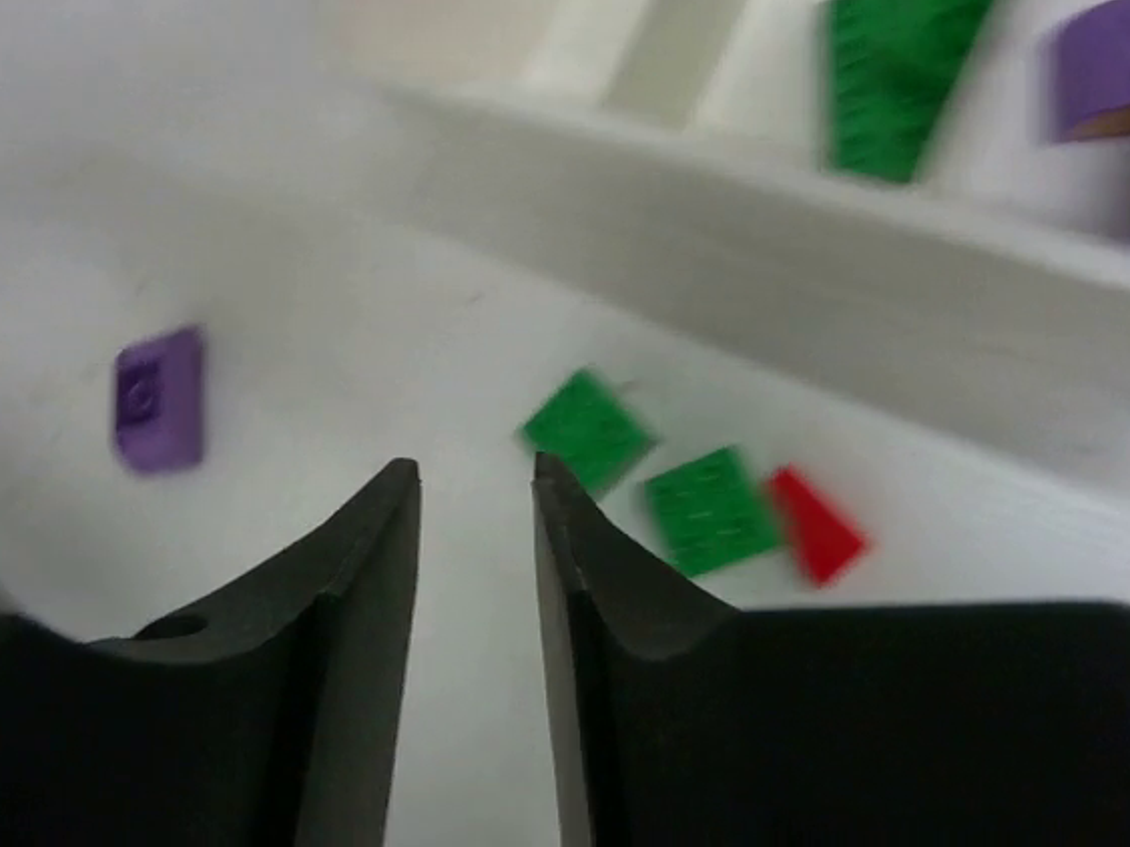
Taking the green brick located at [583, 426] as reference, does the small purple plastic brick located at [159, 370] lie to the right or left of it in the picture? left
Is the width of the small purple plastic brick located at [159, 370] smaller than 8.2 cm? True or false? true
